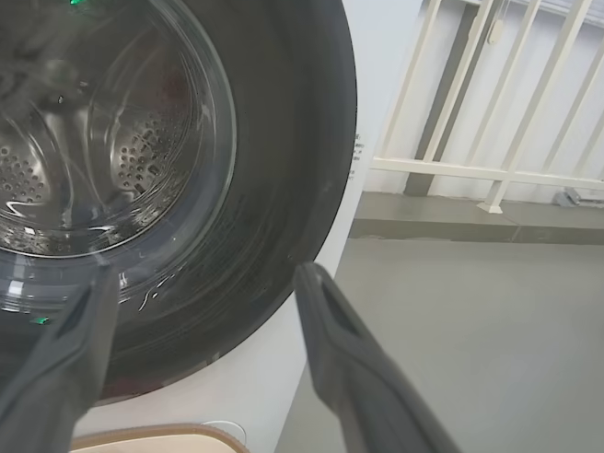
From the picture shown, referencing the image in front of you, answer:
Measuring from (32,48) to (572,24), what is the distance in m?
1.96

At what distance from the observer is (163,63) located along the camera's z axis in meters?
0.37

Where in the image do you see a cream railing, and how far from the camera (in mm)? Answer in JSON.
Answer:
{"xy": [582, 67], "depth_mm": 1980}

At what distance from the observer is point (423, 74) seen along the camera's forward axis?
1.85 metres

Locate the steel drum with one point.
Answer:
[30,160]

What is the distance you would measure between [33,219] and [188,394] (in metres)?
0.28

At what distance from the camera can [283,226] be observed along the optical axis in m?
0.43

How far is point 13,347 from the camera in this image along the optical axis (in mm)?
366

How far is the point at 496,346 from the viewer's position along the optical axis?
1236mm

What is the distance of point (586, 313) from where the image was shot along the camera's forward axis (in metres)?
1.56

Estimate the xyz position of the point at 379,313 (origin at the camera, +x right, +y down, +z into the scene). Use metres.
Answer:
(0.197, 0.230, 1.227)

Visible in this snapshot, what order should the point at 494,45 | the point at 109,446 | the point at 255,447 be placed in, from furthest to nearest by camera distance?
the point at 494,45, the point at 255,447, the point at 109,446

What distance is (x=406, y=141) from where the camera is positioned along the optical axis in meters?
1.96

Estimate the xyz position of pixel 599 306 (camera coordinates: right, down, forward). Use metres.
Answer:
(0.949, 0.261, 1.641)

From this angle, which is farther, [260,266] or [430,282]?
[430,282]

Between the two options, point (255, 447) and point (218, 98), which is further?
point (255, 447)

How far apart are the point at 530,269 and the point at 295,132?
1636 mm

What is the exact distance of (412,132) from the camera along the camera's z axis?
6.422 ft

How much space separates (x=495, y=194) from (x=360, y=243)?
751 mm
